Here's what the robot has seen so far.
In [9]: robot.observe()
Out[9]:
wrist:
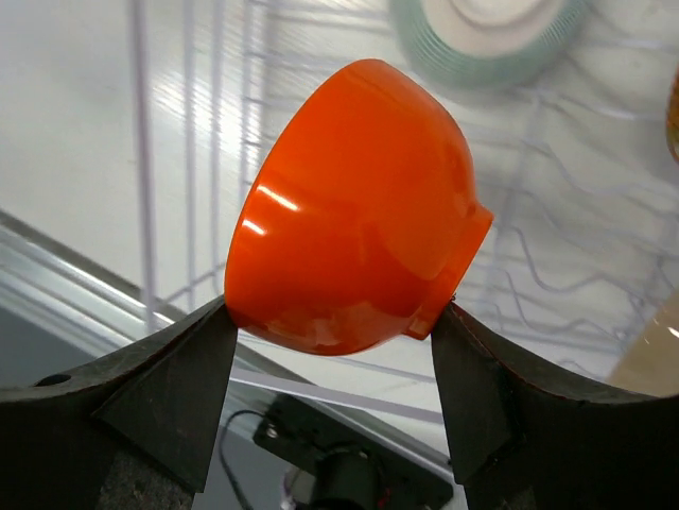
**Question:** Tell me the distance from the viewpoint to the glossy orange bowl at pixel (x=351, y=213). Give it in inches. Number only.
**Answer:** 4.3

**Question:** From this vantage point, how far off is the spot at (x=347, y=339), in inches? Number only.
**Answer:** 5.0

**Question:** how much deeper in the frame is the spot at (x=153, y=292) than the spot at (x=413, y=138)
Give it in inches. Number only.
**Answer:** 10.6

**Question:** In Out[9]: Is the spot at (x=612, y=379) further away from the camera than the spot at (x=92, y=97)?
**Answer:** No.

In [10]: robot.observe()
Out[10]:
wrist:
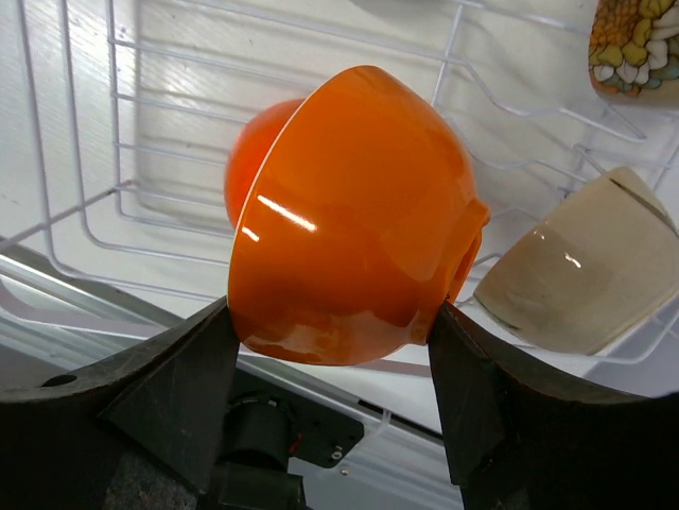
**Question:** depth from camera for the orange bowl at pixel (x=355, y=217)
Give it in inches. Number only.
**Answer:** 4.5

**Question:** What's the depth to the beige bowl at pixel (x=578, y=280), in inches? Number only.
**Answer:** 8.0

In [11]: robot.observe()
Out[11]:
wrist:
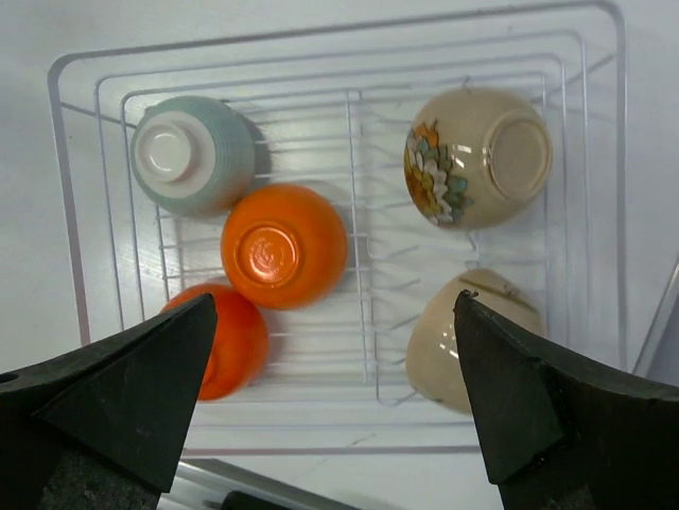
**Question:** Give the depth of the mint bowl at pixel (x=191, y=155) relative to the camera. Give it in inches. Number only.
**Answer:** 12.9

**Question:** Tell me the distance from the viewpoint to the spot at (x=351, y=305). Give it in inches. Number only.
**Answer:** 16.1

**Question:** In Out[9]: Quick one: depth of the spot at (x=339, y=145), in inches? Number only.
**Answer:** 4.3

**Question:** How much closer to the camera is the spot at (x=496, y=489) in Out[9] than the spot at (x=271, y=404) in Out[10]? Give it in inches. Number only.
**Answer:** 11.4

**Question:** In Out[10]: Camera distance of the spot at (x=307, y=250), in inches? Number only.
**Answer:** 4.4

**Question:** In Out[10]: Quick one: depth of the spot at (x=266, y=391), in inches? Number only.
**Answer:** 15.0

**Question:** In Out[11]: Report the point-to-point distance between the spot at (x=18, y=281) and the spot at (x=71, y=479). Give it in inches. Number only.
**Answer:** 18.6

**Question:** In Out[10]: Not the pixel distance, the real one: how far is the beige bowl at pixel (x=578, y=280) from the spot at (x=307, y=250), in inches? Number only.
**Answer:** 6.1

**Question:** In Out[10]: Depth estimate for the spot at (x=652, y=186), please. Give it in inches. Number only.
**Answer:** 11.8

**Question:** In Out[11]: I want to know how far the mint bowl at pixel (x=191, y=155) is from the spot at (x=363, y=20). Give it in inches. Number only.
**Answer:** 8.0

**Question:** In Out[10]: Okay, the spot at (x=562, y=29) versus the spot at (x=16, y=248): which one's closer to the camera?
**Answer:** spot at (x=562, y=29)

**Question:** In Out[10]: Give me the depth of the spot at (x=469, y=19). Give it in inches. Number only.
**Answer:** 9.9

